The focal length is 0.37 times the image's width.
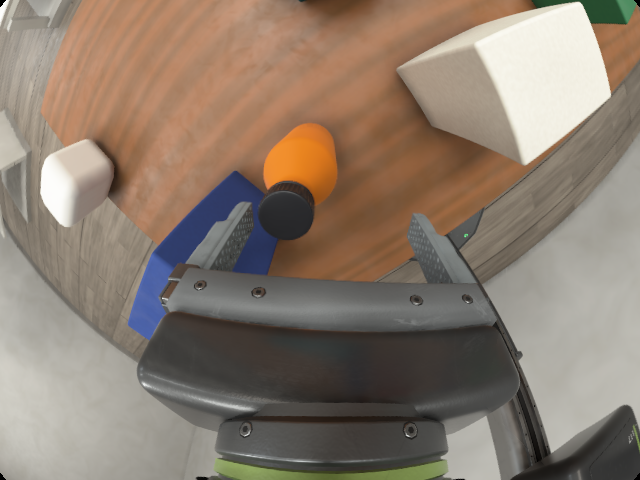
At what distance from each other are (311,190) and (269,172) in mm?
42

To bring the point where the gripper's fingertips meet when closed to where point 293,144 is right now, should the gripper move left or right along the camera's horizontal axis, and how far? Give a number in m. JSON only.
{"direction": "left", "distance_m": 0.030}

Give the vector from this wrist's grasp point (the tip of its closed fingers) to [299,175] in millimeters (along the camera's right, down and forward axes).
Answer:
(-23, -30, -2)

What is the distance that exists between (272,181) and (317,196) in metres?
0.04

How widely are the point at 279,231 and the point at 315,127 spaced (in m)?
0.18

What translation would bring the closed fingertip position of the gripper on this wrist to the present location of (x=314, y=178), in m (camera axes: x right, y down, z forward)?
(-0.013, -0.030, 0.006)

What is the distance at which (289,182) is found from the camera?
144 millimetres

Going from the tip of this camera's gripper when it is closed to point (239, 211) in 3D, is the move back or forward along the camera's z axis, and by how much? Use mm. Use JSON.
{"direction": "back", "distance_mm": 19}

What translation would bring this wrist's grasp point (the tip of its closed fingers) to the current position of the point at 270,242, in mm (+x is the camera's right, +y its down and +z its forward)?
(-71, 18, 134)

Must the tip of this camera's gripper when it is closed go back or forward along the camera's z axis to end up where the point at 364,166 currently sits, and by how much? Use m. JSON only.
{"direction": "forward", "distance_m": 0.174}

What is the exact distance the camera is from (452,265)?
107 millimetres

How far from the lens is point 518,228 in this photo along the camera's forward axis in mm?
1244

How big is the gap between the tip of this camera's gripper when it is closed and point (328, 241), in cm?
25.0

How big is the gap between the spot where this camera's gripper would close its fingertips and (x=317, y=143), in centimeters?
7.3

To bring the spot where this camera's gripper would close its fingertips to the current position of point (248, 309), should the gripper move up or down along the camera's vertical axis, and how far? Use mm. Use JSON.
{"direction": "down", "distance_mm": 35}

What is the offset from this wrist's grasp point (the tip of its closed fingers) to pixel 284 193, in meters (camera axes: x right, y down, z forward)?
(-0.028, -0.012, -0.032)

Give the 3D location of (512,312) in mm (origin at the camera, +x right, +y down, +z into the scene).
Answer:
(1309, 493, 1196)

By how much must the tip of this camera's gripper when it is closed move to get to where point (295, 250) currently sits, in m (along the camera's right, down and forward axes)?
(-0.052, 0.033, 0.262)

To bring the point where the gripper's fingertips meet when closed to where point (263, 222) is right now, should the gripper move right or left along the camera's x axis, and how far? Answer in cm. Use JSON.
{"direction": "left", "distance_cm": 4.3}

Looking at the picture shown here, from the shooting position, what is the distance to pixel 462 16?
189 mm
